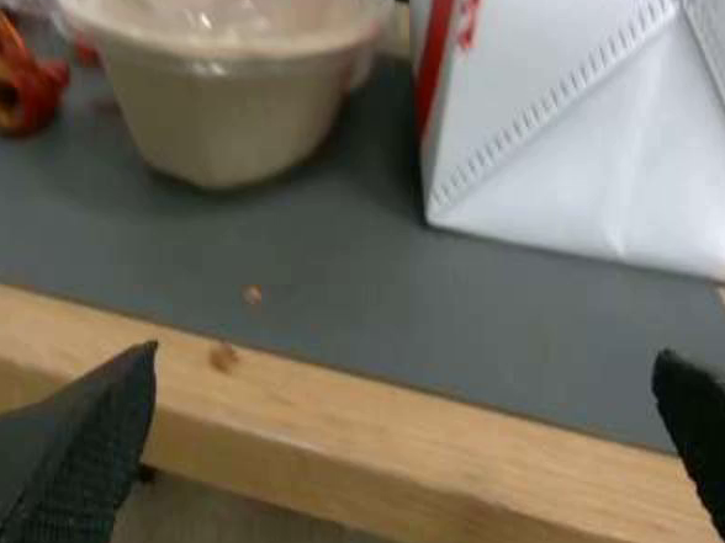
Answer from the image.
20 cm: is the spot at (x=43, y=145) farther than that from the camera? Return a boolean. true
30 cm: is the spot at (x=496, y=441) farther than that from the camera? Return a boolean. false
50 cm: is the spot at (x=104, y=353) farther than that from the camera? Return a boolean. false
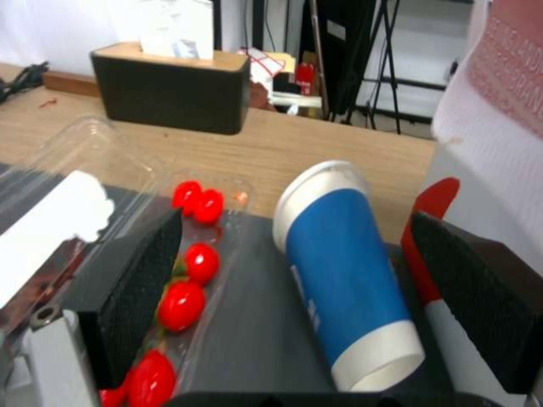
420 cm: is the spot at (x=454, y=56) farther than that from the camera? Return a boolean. false
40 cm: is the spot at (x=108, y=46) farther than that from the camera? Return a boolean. true
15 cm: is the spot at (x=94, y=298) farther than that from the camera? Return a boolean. false
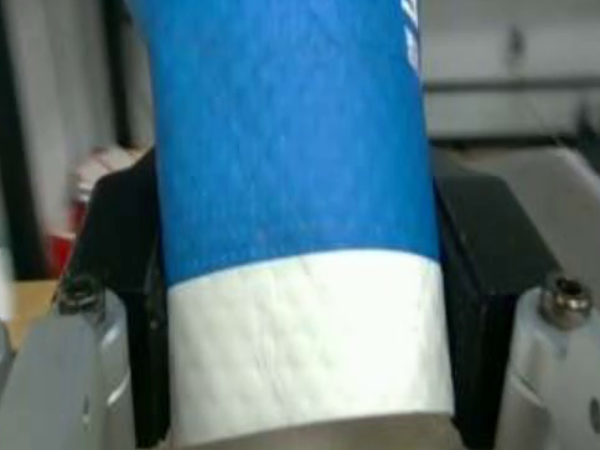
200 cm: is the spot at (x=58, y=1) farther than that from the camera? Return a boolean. false
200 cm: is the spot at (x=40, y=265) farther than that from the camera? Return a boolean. false
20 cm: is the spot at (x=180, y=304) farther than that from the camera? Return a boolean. false
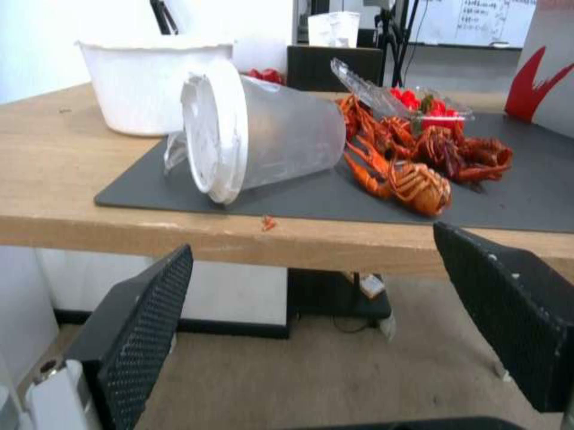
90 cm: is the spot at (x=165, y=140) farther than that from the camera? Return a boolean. false
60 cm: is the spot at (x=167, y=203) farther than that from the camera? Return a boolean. false
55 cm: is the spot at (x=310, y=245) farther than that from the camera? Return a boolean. false
